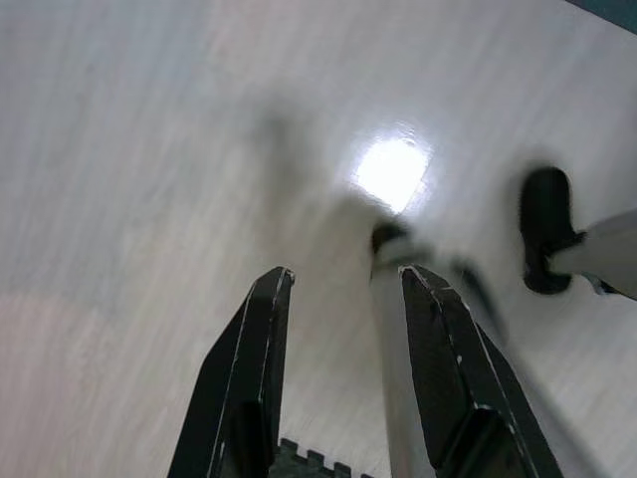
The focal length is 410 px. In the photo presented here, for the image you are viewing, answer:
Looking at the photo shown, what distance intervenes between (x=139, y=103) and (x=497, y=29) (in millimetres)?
553

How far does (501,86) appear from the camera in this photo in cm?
59.4

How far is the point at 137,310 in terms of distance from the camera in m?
0.70

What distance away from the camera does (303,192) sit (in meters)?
0.64

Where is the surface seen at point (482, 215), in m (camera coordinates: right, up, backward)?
(0.244, 0.035, -0.628)

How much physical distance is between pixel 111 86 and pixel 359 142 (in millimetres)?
408

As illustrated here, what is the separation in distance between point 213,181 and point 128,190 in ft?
0.49

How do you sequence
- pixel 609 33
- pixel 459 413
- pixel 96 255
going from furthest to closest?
1. pixel 96 255
2. pixel 609 33
3. pixel 459 413

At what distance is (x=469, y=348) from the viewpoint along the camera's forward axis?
76 millimetres

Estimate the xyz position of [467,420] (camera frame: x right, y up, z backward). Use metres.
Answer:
(0.024, -0.030, -0.068)

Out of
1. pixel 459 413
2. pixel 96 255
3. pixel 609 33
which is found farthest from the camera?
pixel 96 255

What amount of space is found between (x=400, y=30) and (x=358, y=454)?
2.294ft

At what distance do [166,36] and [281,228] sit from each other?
348mm

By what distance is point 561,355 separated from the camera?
65.6 centimetres

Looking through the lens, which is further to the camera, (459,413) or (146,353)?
(146,353)

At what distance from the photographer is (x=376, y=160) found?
24.57 inches

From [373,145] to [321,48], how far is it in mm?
164

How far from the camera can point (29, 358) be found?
737mm

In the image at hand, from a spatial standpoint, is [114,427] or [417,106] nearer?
[417,106]

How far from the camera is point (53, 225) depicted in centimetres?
70.9

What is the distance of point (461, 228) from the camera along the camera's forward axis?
2.062 ft

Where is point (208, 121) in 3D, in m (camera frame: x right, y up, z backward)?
(-0.182, 0.184, -0.646)
